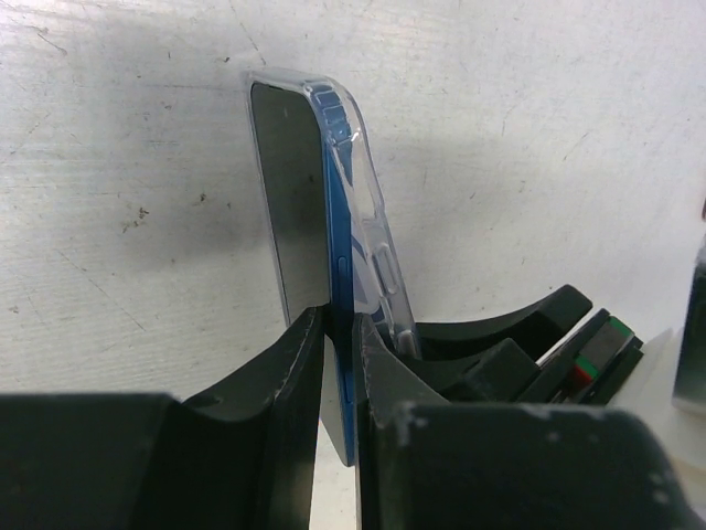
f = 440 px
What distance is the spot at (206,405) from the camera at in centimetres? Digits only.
6.9
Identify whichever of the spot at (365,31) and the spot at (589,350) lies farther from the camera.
spot at (365,31)
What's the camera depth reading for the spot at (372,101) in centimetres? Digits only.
19.1
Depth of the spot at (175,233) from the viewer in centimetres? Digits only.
17.9
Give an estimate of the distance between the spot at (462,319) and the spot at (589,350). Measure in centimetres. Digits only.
16.3
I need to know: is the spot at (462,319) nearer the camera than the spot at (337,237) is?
No.
